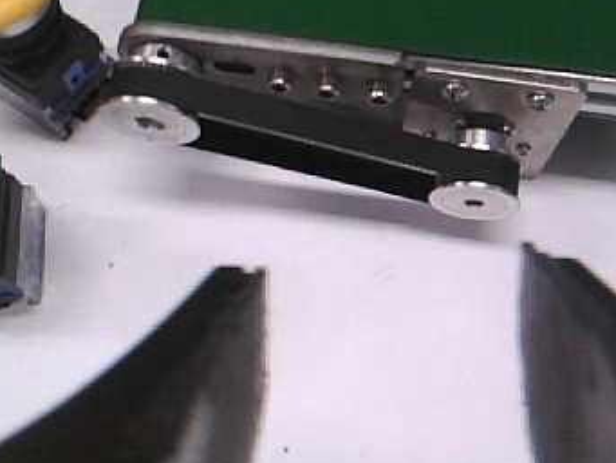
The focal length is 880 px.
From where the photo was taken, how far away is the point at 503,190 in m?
0.258

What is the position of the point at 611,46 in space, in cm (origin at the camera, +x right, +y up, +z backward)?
(8.6, 5.2, -24.0)

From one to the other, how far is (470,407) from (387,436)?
27mm

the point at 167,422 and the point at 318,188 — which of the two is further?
the point at 318,188

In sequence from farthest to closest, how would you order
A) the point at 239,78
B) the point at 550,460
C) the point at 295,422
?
the point at 295,422 → the point at 239,78 → the point at 550,460

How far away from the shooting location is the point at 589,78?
239mm

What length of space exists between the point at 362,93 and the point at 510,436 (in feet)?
0.379

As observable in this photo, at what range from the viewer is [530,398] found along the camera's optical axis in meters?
0.125

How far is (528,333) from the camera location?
12.7cm

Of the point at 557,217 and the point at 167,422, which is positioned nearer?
the point at 167,422

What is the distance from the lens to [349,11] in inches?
9.72

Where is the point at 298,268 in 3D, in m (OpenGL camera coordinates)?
(-0.003, -0.012, -0.297)

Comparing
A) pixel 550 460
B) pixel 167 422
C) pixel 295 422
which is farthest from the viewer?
pixel 295 422

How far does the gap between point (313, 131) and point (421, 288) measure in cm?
7.5

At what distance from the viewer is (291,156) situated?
0.260 meters

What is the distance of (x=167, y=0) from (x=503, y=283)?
0.459 feet

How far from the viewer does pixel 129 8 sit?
332 millimetres

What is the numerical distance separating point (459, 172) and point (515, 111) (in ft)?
0.083

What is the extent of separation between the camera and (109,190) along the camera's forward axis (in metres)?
0.308

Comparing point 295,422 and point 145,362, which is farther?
point 295,422

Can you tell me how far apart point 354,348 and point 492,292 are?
0.049 meters

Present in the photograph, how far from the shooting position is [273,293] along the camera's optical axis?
0.295 m

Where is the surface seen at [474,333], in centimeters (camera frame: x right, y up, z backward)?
(5.4, -3.3, -28.9)
